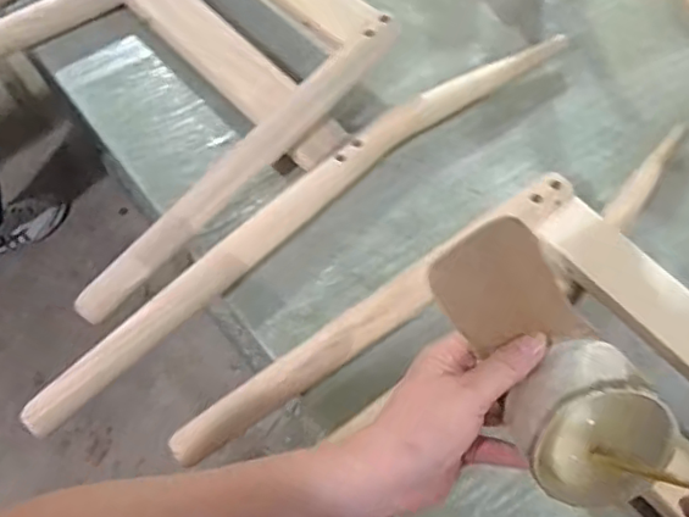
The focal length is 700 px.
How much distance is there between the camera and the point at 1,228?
146.5 centimetres

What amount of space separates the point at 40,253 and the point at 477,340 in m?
1.379

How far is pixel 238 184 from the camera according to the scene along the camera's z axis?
0.659 meters

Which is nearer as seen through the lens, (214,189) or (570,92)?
(214,189)

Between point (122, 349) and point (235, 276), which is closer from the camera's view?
point (122, 349)

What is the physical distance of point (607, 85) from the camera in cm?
80.3

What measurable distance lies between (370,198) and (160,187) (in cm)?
21.7

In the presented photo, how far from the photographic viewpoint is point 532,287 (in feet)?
1.261

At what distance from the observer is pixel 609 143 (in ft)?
2.501

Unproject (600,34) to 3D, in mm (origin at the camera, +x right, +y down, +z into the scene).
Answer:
(307, -268, 839)

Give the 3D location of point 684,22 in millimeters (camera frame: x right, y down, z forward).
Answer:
(418, -290, 862)

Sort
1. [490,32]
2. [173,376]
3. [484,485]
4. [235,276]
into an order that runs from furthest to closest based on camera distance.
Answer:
[173,376] → [490,32] → [235,276] → [484,485]

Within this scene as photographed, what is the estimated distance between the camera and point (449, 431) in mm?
358

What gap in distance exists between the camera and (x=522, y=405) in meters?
0.395

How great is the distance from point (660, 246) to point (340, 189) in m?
0.325

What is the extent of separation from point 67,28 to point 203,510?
2.098ft

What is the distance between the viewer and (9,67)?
69.91 inches

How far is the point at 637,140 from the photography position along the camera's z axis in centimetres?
76.8

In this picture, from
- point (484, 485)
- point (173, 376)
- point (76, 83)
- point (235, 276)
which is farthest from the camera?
point (173, 376)

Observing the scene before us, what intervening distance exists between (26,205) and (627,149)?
1.242 m

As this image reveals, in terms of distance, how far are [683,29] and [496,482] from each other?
61.2 centimetres

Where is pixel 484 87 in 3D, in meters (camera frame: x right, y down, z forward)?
(0.156, -0.190, 0.776)

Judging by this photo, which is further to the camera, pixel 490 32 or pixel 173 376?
pixel 173 376
